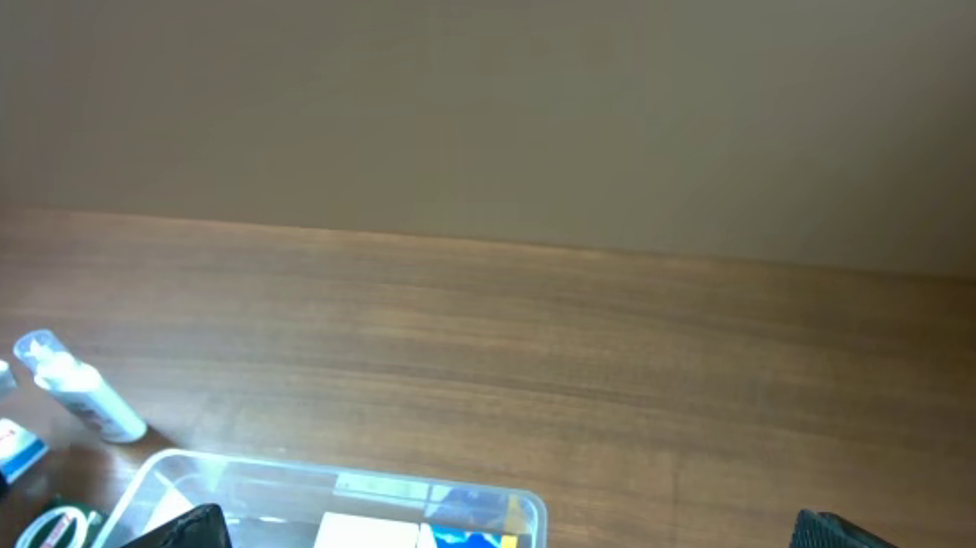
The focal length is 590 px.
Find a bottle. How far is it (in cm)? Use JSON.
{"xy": [69, 378], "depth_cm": 50.4}
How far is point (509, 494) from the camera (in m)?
0.432
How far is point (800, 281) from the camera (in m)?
0.720
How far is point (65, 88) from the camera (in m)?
0.681
